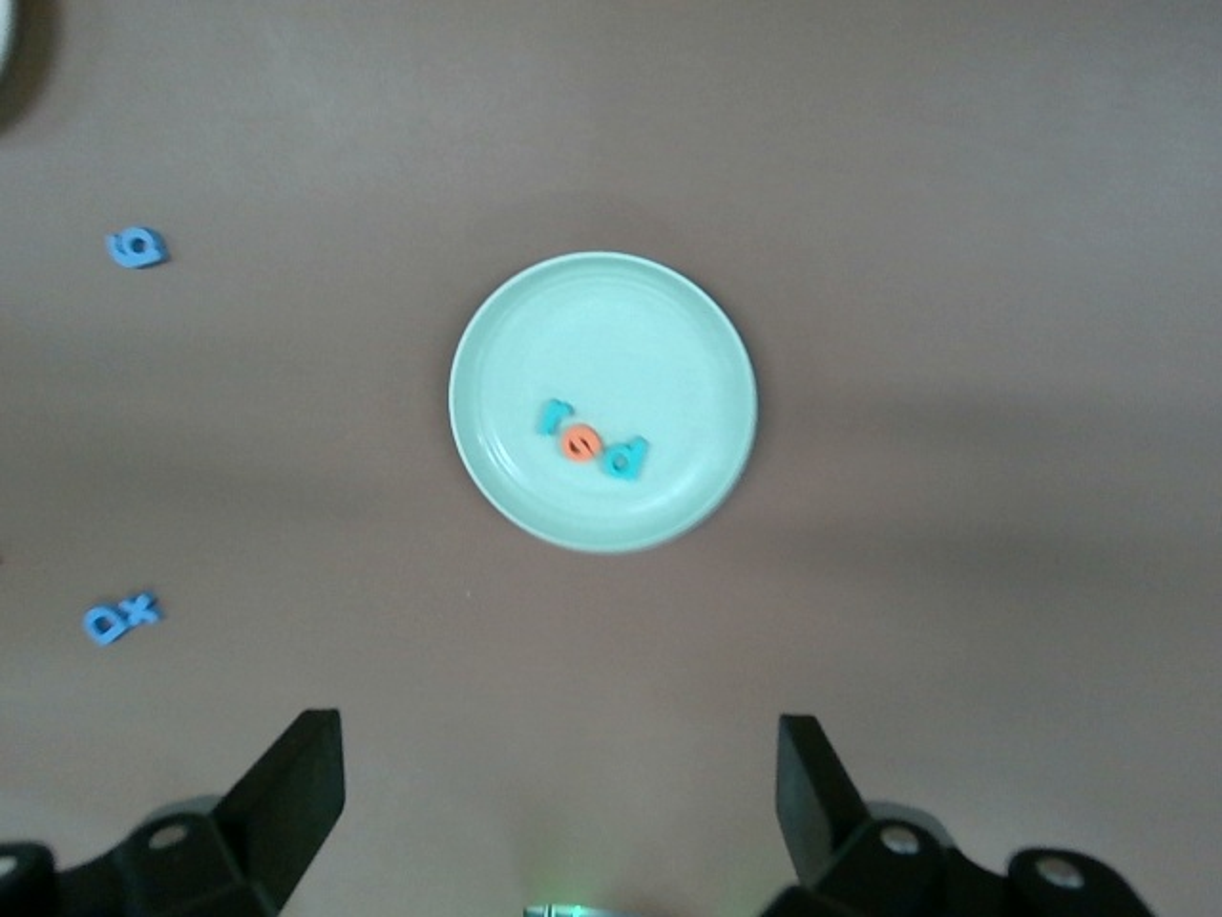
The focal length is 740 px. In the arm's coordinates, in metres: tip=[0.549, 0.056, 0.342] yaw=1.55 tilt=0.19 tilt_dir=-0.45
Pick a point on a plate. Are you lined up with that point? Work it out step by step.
Plate: at (604, 381)
Going straight down, the gripper lands at: (635, 401)
Error right in the image ≈ -0.020 m
Error up in the image ≈ 0.014 m
Image right, in the arm's axes = (cos(yaw), sin(yaw)) = (cos(1.55), sin(1.55)) = (0.021, 1.000)
Image up, in the arm's axes = (-sin(yaw), cos(yaw)) = (-1.000, 0.021)
Move = error right * image right + error up * image up = -0.020 * (0.021, 1.000) + 0.014 * (-1.000, 0.021) = (-0.014, -0.020) m
Target = tip + move = (0.549, 0.056) + (-0.014, -0.020) = (0.535, 0.036) m
Distance to move = sqrt((-0.014)^2 + (-0.020)^2) = 0.024 m
Lined up (within 0.02 m)? 0.024 >= 0.02, so no
